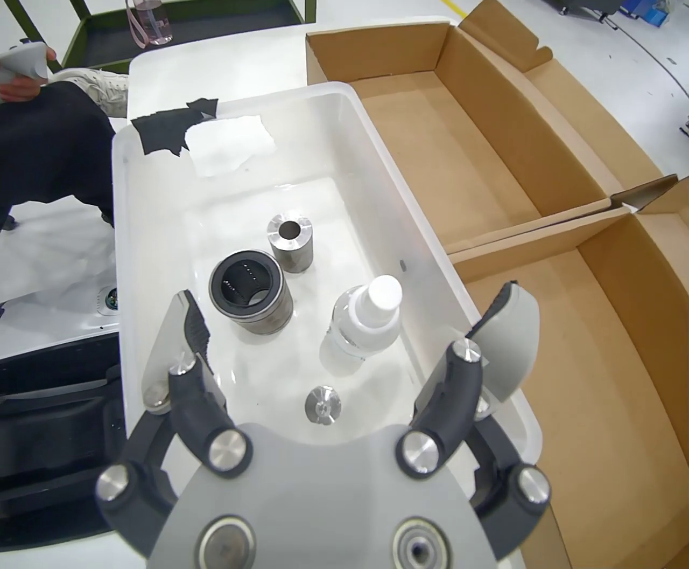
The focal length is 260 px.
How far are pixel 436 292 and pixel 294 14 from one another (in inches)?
39.48

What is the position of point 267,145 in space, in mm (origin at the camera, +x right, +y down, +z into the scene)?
(-66, -120, 243)

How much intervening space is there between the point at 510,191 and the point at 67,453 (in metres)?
0.830

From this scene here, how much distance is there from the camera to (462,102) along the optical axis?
1.156 ft

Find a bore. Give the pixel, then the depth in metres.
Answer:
(290, 234), 0.223 metres

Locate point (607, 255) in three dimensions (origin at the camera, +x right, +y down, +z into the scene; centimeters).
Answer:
(28.3, -1.7, 24.8)

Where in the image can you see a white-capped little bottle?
(368,318)

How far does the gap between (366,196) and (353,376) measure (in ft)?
0.526

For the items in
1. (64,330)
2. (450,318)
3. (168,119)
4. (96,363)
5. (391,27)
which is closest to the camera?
(450,318)

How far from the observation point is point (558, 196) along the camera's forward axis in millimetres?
267

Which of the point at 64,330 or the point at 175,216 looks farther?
the point at 64,330

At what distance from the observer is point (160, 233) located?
25.1 centimetres

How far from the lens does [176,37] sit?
27.57 inches

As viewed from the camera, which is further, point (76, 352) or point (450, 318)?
point (76, 352)

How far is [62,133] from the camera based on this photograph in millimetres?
342

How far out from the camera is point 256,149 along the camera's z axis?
0.795ft

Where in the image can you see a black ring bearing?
[250,293]

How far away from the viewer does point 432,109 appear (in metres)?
0.349

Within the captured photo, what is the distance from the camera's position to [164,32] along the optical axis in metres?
0.685

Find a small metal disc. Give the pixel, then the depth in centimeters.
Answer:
[323, 406], 17.1 centimeters

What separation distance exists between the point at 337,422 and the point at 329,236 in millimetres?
173
